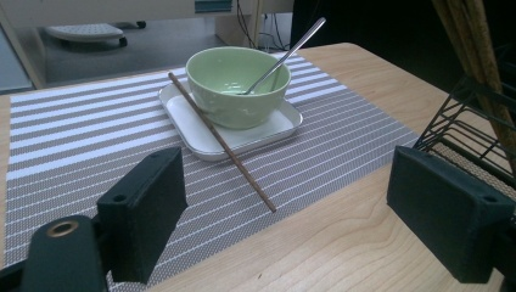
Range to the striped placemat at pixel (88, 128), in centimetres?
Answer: 30.2 centimetres
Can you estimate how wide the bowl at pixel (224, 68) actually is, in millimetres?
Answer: 114 millimetres
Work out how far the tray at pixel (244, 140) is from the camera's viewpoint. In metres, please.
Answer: 0.312 metres
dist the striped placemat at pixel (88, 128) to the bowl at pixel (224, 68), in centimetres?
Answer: 17.8 centimetres
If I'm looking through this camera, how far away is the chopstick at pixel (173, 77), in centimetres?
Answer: 35.9 centimetres
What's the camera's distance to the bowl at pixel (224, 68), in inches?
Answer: 13.7 inches
